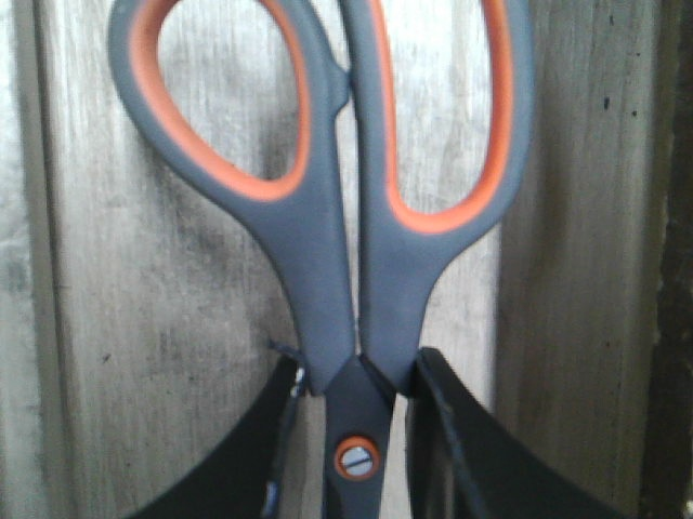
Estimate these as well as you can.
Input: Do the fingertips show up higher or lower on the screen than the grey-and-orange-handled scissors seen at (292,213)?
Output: In the picture, the fingertips appear lower than the grey-and-orange-handled scissors seen at (292,213).
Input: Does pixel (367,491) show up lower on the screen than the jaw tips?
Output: Yes.
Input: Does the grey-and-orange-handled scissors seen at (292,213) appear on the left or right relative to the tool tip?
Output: Left, I think.
